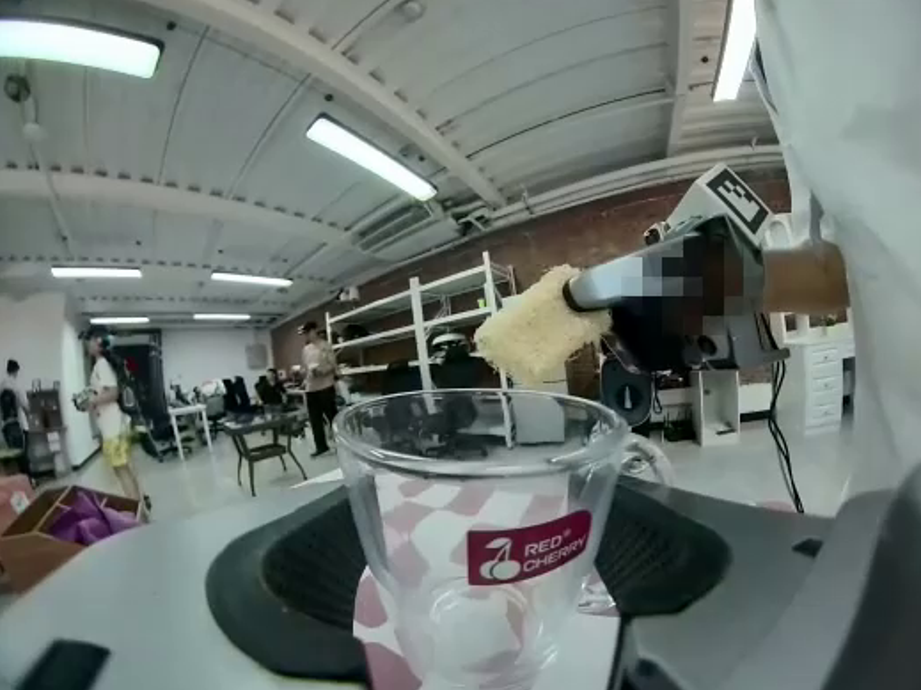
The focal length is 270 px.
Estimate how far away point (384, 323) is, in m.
4.189
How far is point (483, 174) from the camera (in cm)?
263.1
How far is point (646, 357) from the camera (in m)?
0.197
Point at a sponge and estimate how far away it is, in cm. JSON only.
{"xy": [527, 337], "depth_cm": 16.2}
